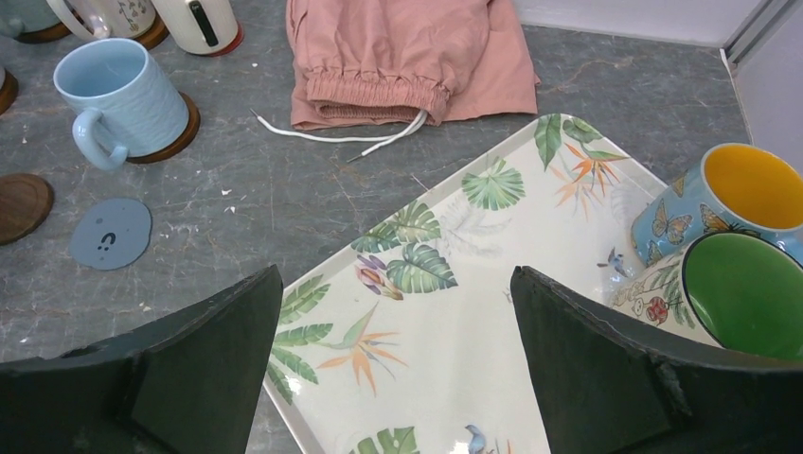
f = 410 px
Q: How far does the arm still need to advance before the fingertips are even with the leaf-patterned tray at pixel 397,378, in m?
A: 0.043 m ahead.
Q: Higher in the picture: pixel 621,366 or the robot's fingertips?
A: In the picture, the robot's fingertips appear higher than pixel 621,366.
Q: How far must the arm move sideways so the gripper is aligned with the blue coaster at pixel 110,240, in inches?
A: Estimate: 11.9 in to the left.
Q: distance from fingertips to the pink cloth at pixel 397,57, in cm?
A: That's about 38.8 cm.
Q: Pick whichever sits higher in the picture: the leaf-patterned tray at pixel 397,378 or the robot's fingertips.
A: In the picture, the robot's fingertips appear higher than the leaf-patterned tray at pixel 397,378.
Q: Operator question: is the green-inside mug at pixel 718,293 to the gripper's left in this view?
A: no
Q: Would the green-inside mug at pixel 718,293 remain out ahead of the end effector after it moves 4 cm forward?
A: yes
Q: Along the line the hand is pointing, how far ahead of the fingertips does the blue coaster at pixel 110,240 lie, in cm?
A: 17.7 cm from the fingertips.
